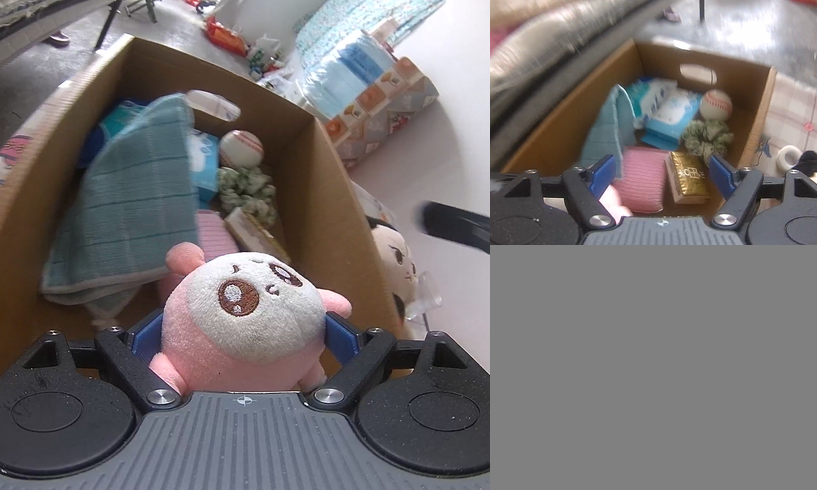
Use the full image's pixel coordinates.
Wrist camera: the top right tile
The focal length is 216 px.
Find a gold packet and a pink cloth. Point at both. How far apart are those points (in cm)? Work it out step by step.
Gold packet: at (689, 179), depth ≈ 28.3 cm
Pink cloth: at (642, 179), depth ≈ 29.5 cm
Offset in the image plane ≈ 6.6 cm
Depth offset = 29.5 − 28.3 = 1.2 cm
Straight-line distance = √(offset in the image plane² + depth offset²) = √(6.6² + 1.2²) = 6.7 cm
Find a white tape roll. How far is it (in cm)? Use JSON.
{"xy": [790, 156], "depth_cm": 30.5}
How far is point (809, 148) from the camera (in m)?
0.32
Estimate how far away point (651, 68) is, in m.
0.46
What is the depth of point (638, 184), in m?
0.29
